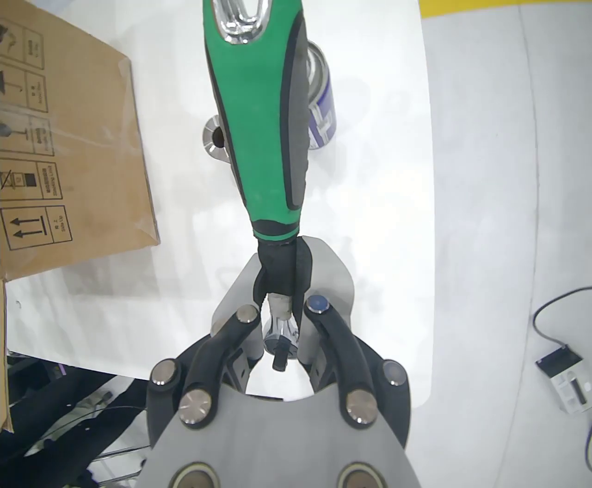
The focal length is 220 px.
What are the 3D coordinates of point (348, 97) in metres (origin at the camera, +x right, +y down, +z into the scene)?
(0.061, -0.146, 0.204)

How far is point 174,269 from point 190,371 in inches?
10.87

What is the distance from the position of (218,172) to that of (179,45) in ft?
0.505

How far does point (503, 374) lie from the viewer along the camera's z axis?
71.7cm

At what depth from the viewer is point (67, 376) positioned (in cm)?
85.1

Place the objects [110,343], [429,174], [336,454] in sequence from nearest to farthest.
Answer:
[336,454]
[429,174]
[110,343]

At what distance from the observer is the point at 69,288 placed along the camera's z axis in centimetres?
39.0

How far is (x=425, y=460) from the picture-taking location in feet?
2.725

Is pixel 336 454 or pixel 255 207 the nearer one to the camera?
pixel 336 454

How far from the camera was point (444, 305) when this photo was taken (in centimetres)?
74.9

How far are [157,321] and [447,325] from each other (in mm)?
879

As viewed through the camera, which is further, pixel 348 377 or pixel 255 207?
pixel 255 207

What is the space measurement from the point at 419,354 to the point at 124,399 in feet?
3.868

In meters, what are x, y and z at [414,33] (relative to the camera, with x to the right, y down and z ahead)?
(0.117, -0.194, 0.175)

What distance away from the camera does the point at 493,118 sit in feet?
2.001

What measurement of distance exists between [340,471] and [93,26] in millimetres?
490

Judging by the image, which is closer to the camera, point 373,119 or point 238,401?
point 238,401

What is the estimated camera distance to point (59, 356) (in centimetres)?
45.0

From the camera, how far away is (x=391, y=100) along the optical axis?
0.195 m

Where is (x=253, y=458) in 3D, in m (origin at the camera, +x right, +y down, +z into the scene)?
(-0.007, 0.046, 0.048)

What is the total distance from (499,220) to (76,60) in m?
1.013

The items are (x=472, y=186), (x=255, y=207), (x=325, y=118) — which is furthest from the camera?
(x=472, y=186)

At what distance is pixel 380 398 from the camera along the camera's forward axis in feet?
0.205
